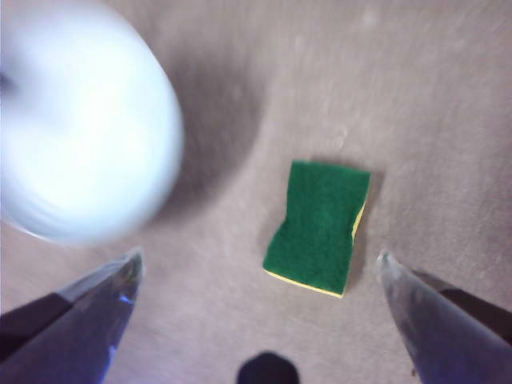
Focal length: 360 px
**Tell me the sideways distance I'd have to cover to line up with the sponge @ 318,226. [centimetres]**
5 centimetres to the right.

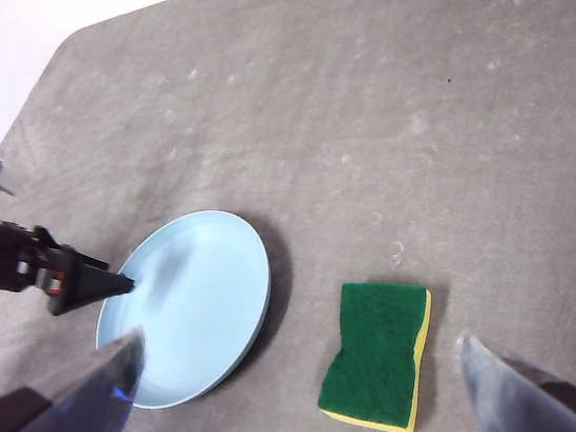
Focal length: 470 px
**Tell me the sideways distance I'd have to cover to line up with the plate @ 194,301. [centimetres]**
11 centimetres to the left.

